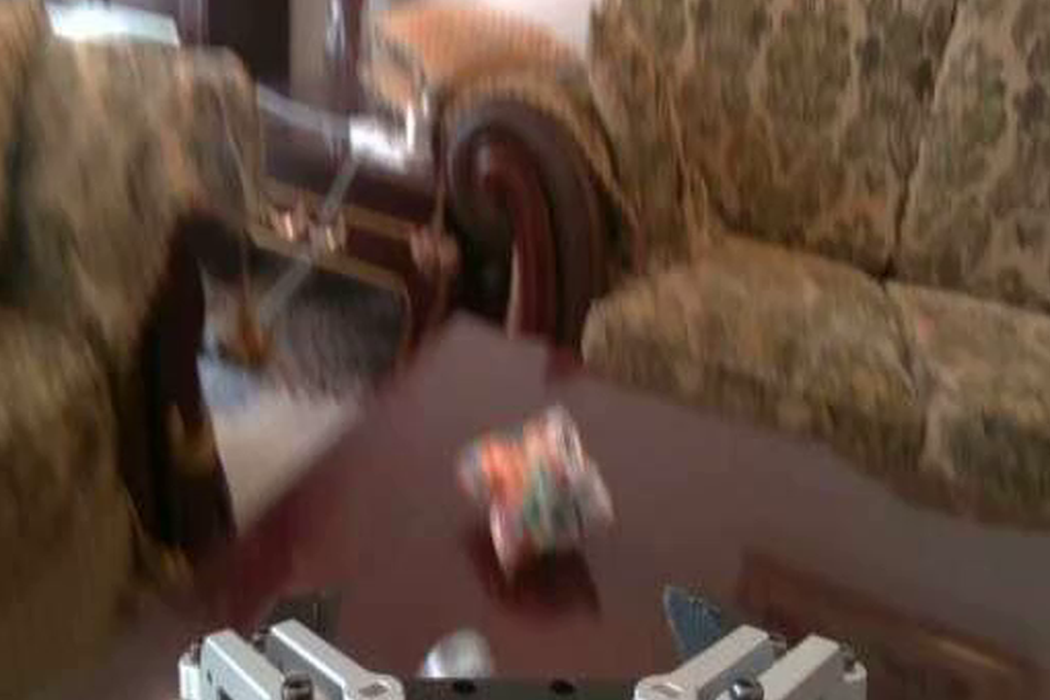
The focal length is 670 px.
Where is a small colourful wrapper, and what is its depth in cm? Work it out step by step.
Pixel: (534, 482)
Opposite edges: (486, 516), (594, 461)
Apparent span = sqrt((594 - 486)**2 + (516 - 461)**2) = 121 px
Physical span ~ 8.6 cm
Depth = focal length * physical span / apparent span = 670 * 8.6 / 121 = 47.6 cm
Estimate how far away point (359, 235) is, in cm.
144.1
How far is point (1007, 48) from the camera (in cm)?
135.2
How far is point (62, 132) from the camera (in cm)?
86.0
